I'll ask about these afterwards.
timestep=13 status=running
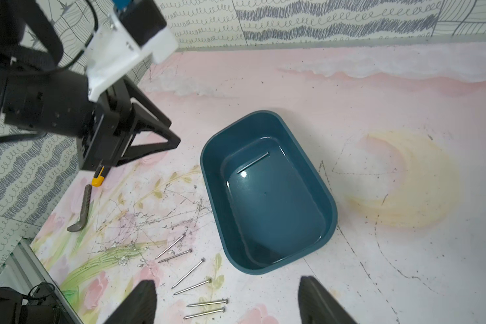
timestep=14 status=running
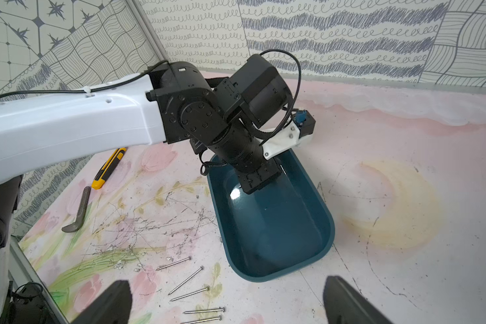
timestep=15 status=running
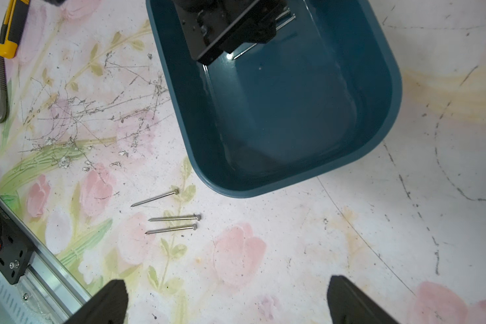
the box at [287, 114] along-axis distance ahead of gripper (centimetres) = 17
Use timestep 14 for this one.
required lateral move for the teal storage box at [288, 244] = right
